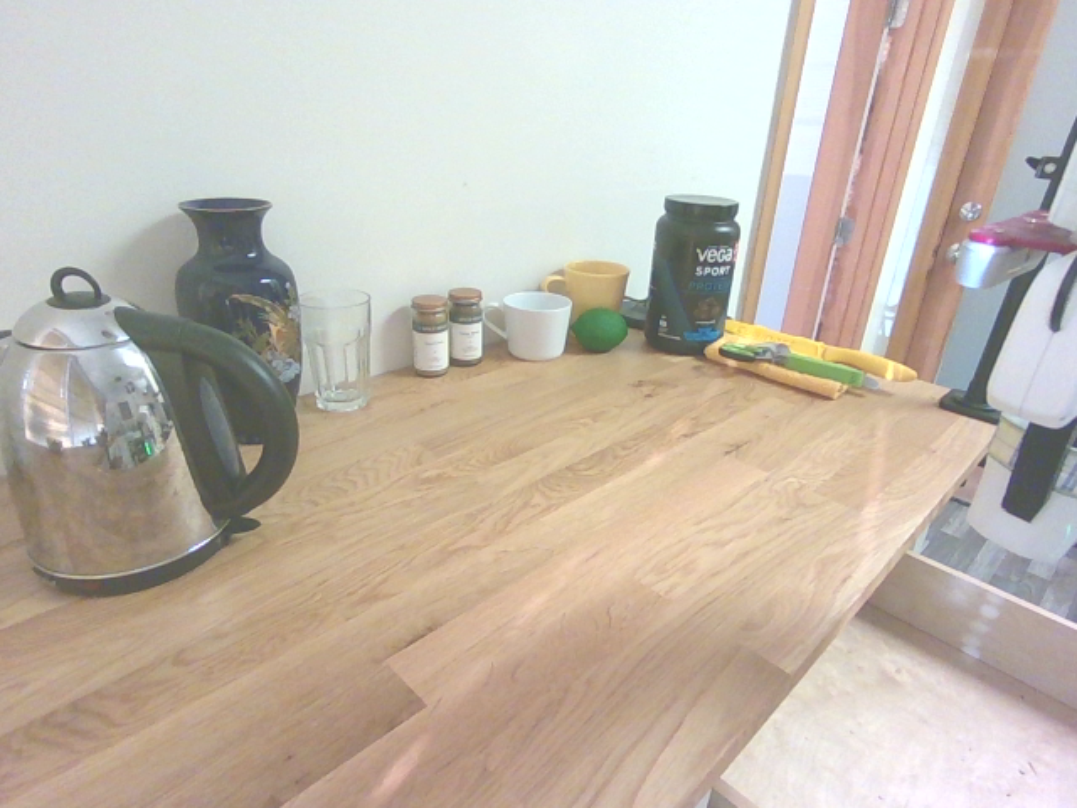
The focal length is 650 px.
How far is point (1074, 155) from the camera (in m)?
0.333
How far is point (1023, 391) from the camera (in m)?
0.314
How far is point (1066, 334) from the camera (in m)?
0.297
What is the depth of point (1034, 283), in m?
0.306
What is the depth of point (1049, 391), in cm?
30.6
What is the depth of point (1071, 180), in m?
0.333
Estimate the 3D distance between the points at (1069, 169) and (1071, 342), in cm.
10.6
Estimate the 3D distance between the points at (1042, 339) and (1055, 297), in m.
0.022
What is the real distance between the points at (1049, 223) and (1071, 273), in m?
0.089
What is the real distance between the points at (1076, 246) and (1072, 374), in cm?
9.3
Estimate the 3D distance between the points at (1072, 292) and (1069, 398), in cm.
5.0
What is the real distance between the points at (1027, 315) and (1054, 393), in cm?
3.8
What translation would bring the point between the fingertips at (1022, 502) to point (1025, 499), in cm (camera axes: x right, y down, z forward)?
-0.5, -0.4, -1.0
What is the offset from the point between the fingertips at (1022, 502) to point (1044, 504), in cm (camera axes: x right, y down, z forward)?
0.3, -0.1, -1.4
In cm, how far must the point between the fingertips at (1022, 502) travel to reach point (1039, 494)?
2.0
